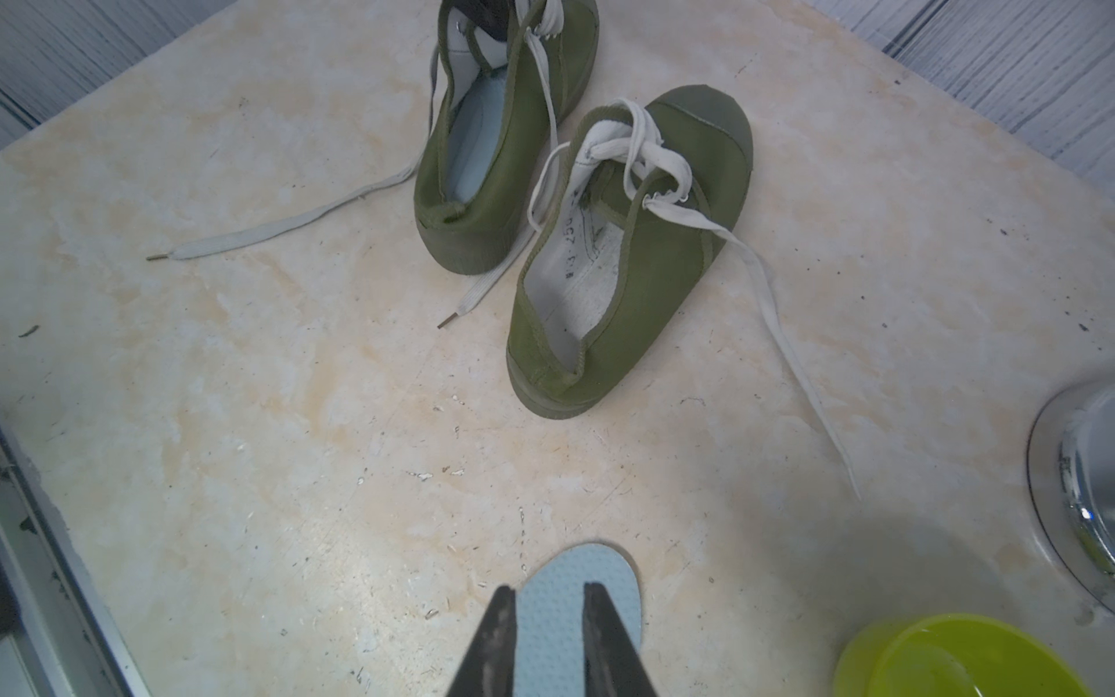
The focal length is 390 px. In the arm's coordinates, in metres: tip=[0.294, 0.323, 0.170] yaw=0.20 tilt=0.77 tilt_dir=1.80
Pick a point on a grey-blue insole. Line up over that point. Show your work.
Grey-blue insole: at (474, 132)
Going straight down, the gripper lands at: (561, 536)
Gap right in the picture ≈ -0.061 m
Gap up in the picture ≈ 0.252 m
Picture right, in the arm's axes = (cos(yaw), sin(yaw)) = (cos(0.20), sin(0.20)) = (0.980, 0.199)
Picture up, in the arm's axes = (-sin(yaw), cos(yaw)) = (-0.199, 0.980)
Move = gap right × picture right + gap up × picture up = -0.061 × (0.980, 0.199) + 0.252 × (-0.199, 0.980) = (-0.110, 0.235) m
Target = tip + move = (0.294, 0.323) + (-0.110, 0.235) = (0.184, 0.558) m
Distance to move = √((-0.110)² + 0.235²) = 0.259 m
Already lined up (within 0.02 m)? 0.259 ≥ 0.02, so no
